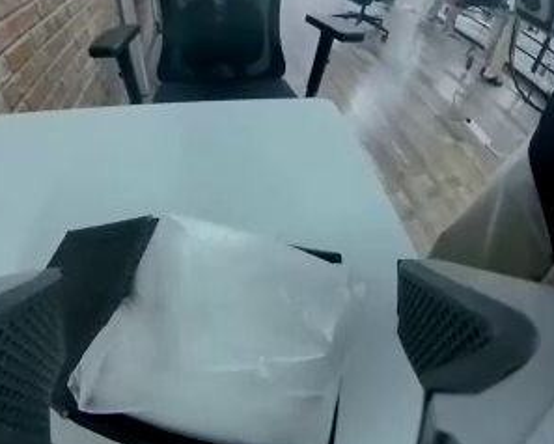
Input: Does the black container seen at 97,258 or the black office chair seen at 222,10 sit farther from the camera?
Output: the black office chair
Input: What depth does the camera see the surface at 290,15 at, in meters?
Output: 2.427 meters
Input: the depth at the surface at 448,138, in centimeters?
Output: 160.8 centimeters
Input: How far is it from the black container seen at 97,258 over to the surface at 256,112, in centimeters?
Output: 24.5 centimeters
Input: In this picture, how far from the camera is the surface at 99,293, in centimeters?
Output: 14.0 centimeters
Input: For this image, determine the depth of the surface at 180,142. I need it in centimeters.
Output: 28.2 centimeters
